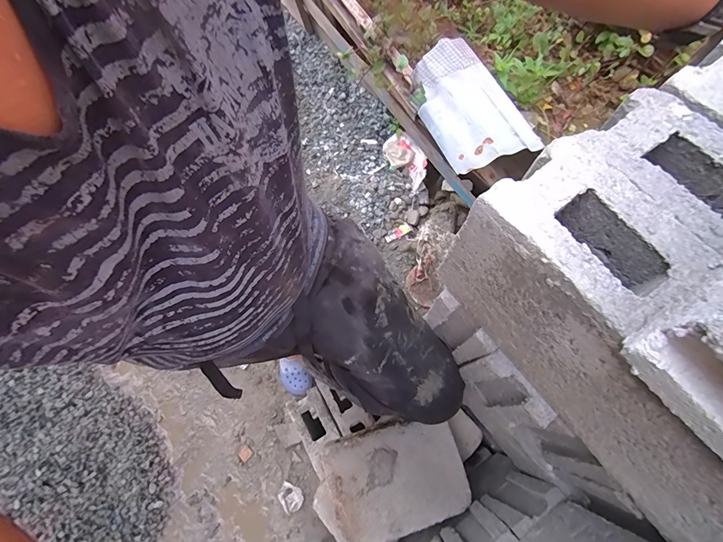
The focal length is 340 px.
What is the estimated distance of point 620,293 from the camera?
233 millimetres

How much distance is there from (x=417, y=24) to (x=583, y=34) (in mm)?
678

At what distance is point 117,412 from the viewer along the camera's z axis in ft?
4.134

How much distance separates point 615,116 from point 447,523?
72.7 centimetres

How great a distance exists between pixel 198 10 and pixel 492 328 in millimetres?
382

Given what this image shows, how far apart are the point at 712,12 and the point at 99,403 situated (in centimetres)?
175.3

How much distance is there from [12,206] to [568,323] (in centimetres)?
34.8

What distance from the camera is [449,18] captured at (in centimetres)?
153.0

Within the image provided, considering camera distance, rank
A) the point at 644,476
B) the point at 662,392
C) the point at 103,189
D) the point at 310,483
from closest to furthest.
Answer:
the point at 103,189
the point at 662,392
the point at 644,476
the point at 310,483

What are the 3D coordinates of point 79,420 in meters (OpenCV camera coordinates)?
(-1.010, 0.534, 1.207)

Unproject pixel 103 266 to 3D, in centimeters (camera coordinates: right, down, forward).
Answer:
(-15.4, -0.3, 20.1)

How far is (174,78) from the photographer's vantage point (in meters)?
0.169

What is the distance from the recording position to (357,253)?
0.524 metres

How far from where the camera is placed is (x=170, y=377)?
1332 millimetres

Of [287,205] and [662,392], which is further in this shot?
[287,205]

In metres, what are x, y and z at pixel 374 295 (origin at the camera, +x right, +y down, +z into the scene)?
(0.021, 0.038, 0.524)

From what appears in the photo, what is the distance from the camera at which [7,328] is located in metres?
0.188

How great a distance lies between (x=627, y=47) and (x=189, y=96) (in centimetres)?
161.8

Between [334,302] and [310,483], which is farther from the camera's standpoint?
[310,483]

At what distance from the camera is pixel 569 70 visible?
1.341 meters

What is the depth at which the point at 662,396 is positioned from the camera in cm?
20.3

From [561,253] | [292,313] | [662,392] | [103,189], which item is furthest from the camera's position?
[292,313]

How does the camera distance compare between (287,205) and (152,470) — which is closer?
(287,205)
